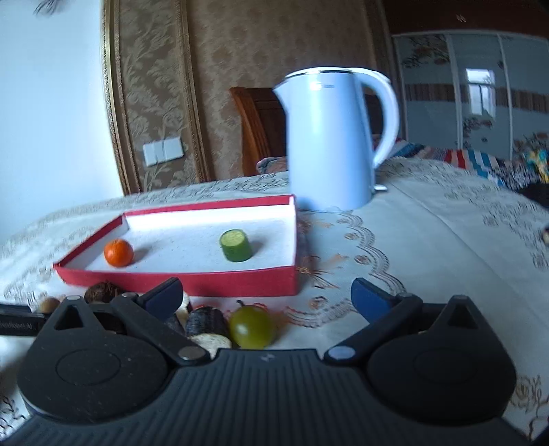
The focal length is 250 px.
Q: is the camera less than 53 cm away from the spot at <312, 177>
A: Yes
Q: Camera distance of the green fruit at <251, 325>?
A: 16.6 cm
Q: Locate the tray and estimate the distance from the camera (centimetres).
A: <240, 282>, 22.4 cm
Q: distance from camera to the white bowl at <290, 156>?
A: I don't see a white bowl.
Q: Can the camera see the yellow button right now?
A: No
